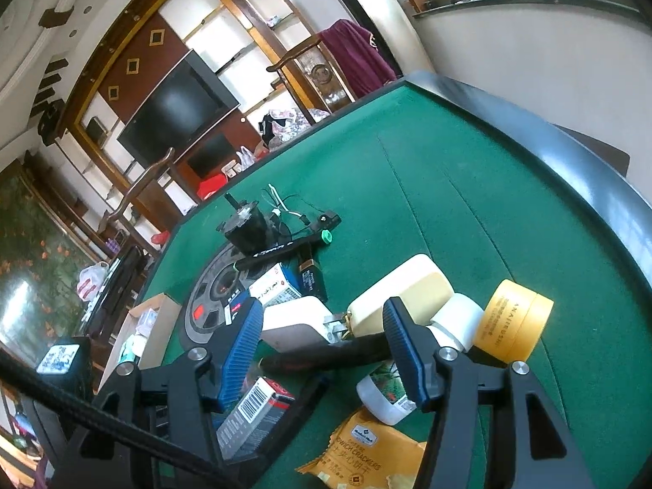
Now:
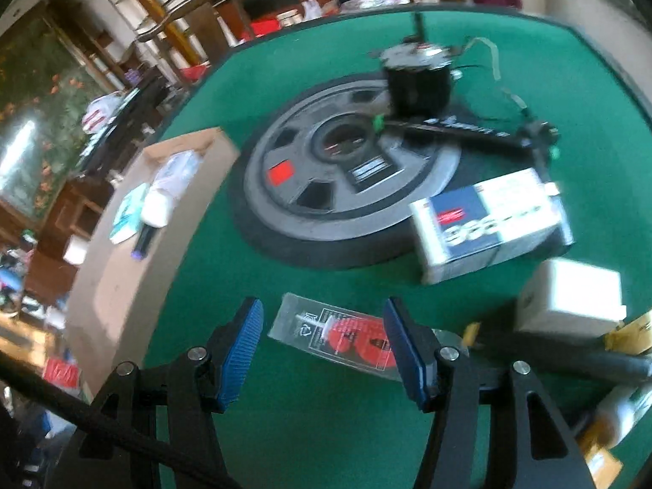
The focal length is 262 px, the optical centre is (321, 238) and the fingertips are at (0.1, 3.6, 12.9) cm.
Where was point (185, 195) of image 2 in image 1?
[150, 335]
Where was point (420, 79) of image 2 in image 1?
[242, 233]
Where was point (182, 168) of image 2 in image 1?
[148, 318]
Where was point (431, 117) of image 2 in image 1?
[261, 251]
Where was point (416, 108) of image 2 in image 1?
[250, 250]
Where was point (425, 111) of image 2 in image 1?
[259, 248]
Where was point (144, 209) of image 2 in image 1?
[133, 348]
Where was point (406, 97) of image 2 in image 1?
[244, 245]
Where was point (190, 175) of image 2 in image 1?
[152, 323]
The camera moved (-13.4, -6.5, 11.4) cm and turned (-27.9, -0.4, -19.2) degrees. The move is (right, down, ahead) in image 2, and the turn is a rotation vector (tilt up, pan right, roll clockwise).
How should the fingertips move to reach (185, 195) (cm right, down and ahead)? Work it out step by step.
In image 1: (150, 335)
Lens distortion: too large to triangulate
Depth by eye ≈ 20.4 cm
Right of the camera ≈ -11.8 cm
Down from the camera ≈ -3.7 cm
Offset = (right, down, depth) − fingertips = (-11.8, -3.7, 20.4) − (0.1, 3.6, 12.9) = (-11.9, -7.3, 7.5) cm
Between the fingers? no
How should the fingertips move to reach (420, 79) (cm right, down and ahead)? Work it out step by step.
In image 1: (242, 233)
Lens distortion: too large to triangulate
Depth by eye ≈ 14.9 cm
Right of the camera ≈ 7.0 cm
Down from the camera ≈ -11.1 cm
Offset = (right, down, depth) − fingertips = (7.0, -11.1, 14.9) − (0.1, 3.6, 12.9) = (6.9, -14.7, 2.0) cm
Between the fingers? no
